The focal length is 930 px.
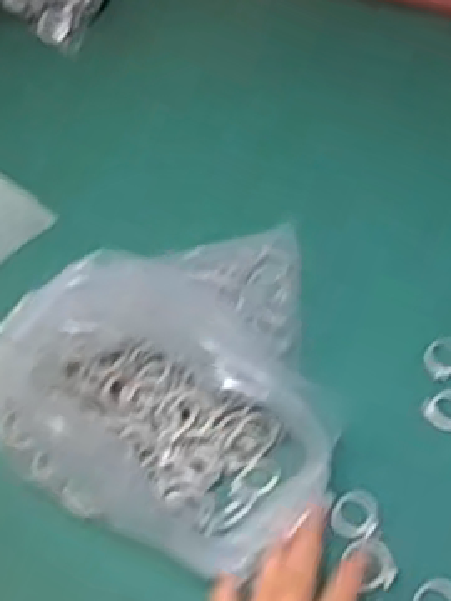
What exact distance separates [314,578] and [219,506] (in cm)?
7.4

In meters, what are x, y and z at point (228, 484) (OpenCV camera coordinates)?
(0.002, 0.095, 0.500)

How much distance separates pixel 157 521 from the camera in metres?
0.481

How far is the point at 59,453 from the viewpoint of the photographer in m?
0.509

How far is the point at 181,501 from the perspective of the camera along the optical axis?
1.596 ft

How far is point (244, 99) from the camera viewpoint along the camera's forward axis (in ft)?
2.220

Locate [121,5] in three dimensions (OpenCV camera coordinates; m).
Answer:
(-0.085, -0.239, 0.746)

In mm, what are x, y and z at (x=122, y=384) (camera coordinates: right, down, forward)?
(-54, 44, 519)

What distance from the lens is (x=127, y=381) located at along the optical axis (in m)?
0.519

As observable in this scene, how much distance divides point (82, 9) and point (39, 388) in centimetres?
34.8

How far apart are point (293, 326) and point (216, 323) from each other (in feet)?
0.153

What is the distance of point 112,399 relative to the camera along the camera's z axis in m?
0.517

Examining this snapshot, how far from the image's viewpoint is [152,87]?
70.1 centimetres

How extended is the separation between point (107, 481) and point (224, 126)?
284 millimetres

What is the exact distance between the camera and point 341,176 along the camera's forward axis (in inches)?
24.97

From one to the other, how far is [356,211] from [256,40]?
17.2cm

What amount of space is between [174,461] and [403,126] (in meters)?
0.293

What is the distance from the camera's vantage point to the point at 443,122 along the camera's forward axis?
63.7cm
